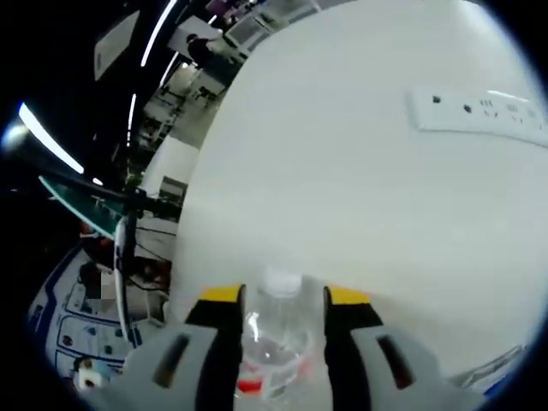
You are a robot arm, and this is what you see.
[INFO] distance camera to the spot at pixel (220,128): 37.5 cm.
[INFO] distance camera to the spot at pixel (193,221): 32.5 cm.
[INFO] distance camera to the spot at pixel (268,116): 25.3 cm.
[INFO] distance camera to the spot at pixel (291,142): 20.3 cm.
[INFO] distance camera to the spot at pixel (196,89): 314.7 cm.
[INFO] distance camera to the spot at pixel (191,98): 346.2 cm.
